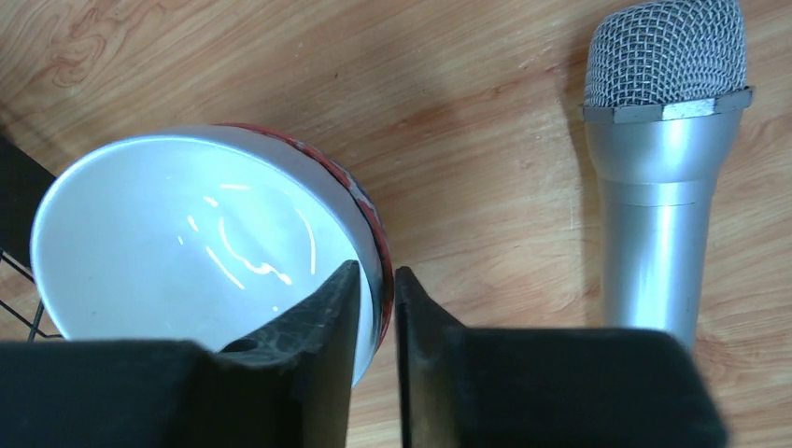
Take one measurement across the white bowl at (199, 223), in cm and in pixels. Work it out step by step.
True span ≈ 11.1 cm
Edge pixels: (36, 214), (389, 268)
Span in pixels = √((389 - 36)² + (268 - 214)²) = 357 px
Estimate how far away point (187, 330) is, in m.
0.166
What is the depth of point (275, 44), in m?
0.188
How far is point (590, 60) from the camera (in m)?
0.136
